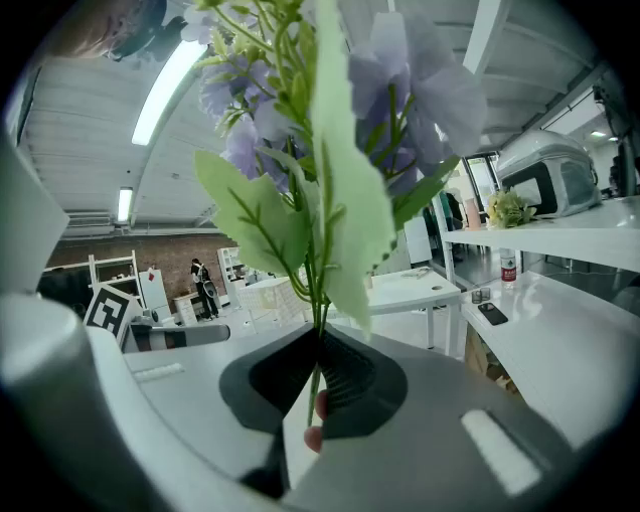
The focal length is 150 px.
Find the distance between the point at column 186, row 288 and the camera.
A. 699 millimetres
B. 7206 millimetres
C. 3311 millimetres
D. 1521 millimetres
C
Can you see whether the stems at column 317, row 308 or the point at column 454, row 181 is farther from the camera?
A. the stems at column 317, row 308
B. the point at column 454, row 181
B
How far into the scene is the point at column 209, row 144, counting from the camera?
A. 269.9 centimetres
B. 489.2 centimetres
A
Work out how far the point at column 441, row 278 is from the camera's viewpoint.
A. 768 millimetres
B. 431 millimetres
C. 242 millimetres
A
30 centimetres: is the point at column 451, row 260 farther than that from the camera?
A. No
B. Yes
B
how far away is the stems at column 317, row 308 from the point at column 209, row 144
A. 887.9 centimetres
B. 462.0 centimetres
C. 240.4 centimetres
B
